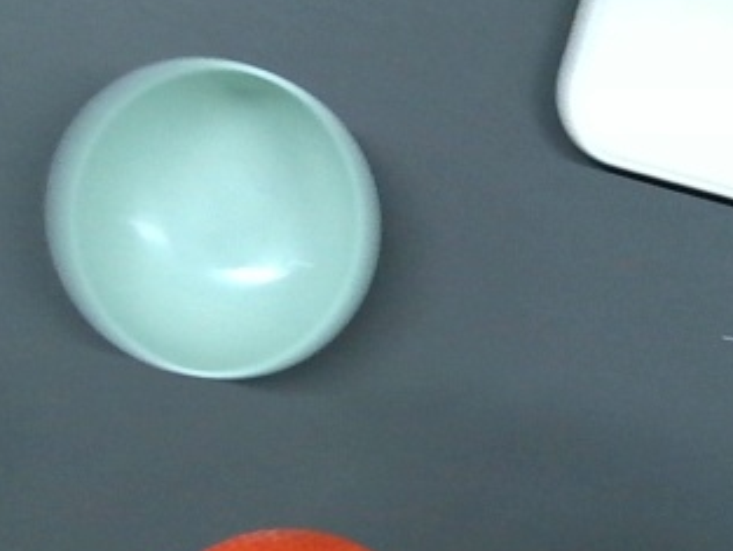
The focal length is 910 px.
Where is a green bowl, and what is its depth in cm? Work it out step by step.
Position in the image: (209, 195)
Edges: (48, 219), (378, 219)
Size in pixels = 378 - 48 = 330 px
Actual size ~ 14.4 cm
Distance = focal length * actual size / size in pixels = 910 * 14.4 / 330 = 39.7 cm
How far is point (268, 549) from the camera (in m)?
0.16
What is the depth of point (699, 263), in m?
0.45
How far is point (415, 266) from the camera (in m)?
0.45
